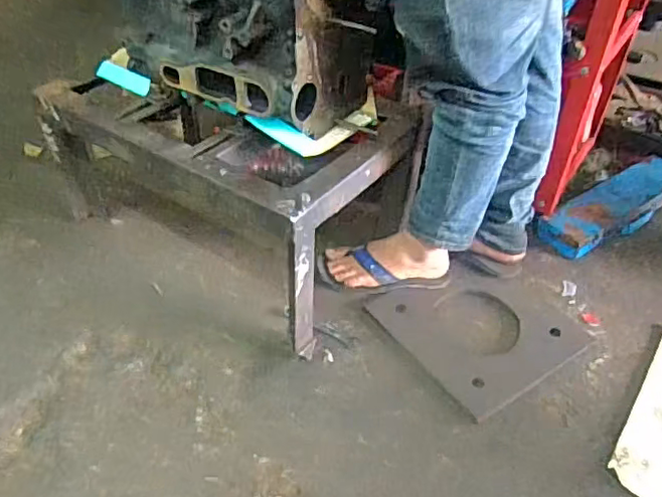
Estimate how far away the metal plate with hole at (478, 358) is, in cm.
112.7
